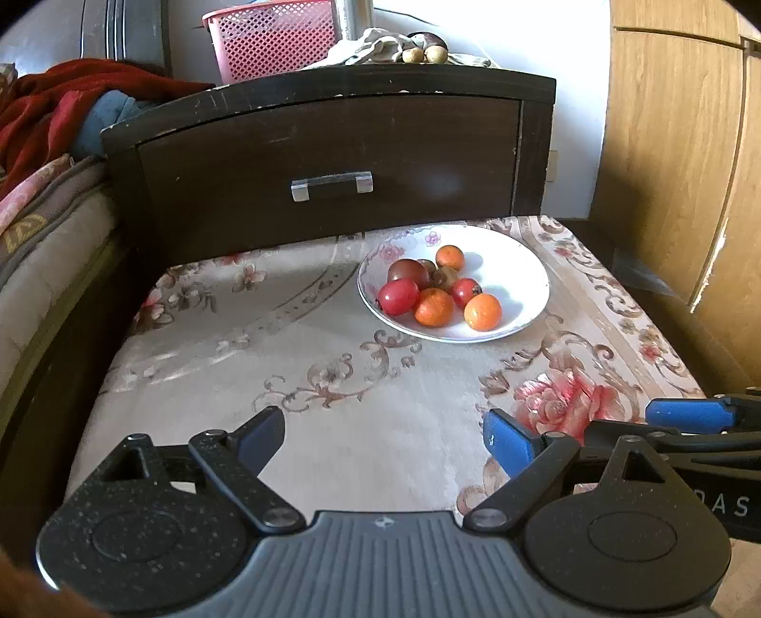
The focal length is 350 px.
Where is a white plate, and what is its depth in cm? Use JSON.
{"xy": [517, 267], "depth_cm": 34.9}
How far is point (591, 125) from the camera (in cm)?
71.6
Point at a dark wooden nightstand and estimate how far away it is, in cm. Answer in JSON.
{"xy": [334, 155], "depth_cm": 35.9}
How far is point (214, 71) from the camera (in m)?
0.448
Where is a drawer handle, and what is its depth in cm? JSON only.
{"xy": [331, 185], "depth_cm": 36.4}
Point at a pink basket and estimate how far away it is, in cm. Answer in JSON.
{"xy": [275, 43], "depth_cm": 40.2}
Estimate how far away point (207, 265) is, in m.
0.406
